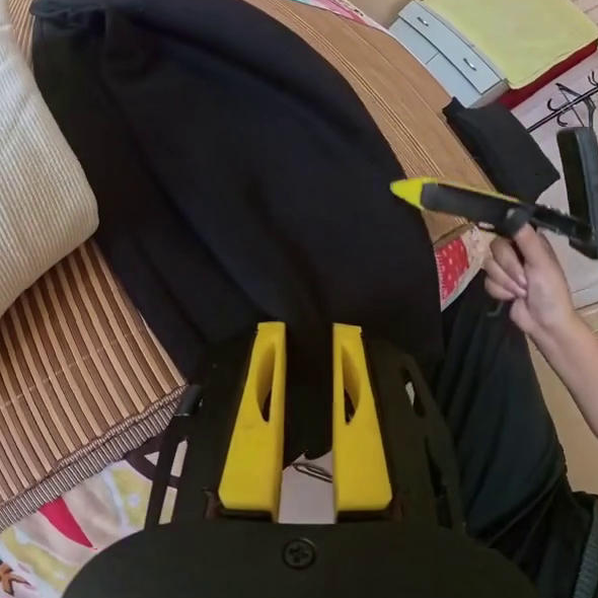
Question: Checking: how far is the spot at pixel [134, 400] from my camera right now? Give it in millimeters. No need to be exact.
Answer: 143 mm.

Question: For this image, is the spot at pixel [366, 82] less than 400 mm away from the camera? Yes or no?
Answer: No.

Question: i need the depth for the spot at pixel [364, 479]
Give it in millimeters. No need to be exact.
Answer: 60 mm.

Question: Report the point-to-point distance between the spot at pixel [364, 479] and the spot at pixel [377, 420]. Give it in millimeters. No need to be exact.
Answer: 20 mm.

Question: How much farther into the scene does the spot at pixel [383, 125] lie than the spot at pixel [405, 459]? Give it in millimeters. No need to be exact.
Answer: 400 mm.

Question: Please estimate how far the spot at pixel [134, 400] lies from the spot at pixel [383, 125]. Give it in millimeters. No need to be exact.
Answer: 555 mm.

